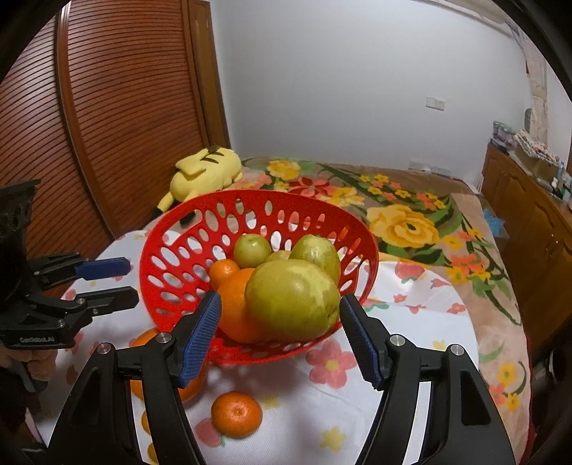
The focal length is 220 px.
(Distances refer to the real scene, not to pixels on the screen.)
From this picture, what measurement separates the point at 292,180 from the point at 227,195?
86.5cm

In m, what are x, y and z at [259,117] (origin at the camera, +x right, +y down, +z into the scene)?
(-0.202, -1.152, 1.891)

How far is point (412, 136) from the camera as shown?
147.7cm

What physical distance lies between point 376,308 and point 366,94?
1.805 meters

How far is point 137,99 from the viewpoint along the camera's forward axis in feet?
2.085

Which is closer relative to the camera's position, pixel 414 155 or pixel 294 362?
pixel 294 362

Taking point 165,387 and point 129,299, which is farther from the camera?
point 129,299

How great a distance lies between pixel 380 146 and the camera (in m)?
1.666

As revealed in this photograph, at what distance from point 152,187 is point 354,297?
999 millimetres

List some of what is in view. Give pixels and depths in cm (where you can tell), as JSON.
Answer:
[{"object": "red basket", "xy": [171, 250], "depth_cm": 25.1}, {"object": "large yellow-green pear", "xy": [293, 299], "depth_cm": 12.3}, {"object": "wooden slatted door", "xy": [107, 107]}, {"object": "lone mandarin", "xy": [236, 414], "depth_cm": 13.6}]

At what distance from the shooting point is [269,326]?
0.134 metres

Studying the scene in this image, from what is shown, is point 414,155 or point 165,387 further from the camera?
point 414,155

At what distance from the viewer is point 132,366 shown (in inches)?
2.31

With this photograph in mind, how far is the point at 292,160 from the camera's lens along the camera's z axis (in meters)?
1.276

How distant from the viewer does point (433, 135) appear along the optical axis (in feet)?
4.529

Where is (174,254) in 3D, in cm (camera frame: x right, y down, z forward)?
(-13.3, 2.1, 25.4)

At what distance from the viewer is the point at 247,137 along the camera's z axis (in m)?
2.086

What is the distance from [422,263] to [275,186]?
761 mm
